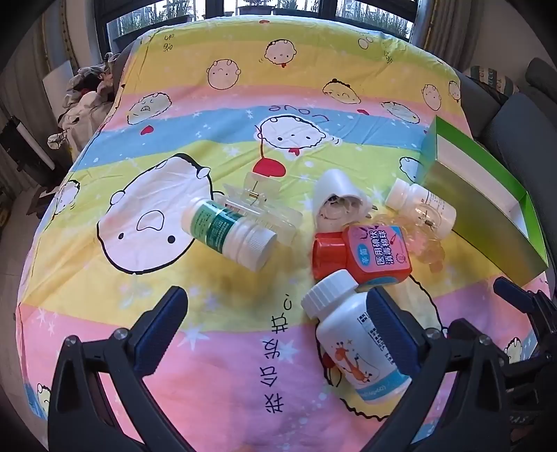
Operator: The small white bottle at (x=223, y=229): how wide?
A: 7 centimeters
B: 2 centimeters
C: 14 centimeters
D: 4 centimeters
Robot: D
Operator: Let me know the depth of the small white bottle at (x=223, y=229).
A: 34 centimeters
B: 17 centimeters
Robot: B
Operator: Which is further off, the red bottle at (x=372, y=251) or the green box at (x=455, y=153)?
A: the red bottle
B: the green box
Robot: B
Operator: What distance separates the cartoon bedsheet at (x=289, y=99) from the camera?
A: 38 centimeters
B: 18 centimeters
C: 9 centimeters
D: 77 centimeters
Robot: A
